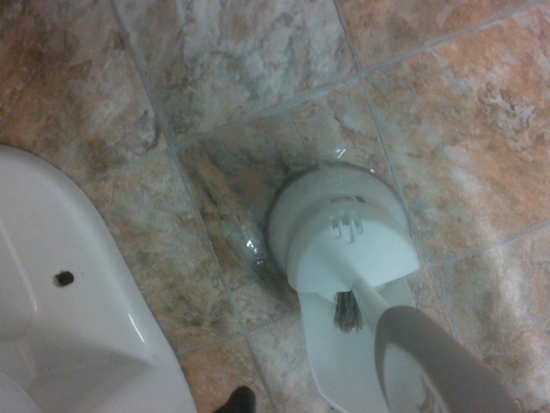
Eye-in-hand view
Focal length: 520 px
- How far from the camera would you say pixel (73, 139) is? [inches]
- 20.5 in.
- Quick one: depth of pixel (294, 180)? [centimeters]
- 51.0 cm.
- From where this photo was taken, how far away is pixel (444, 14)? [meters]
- 0.490 m.
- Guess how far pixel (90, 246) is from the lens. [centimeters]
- 51.1 cm.
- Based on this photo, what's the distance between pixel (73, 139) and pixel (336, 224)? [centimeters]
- 30.2 cm.
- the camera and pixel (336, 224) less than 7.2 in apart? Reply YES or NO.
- NO.
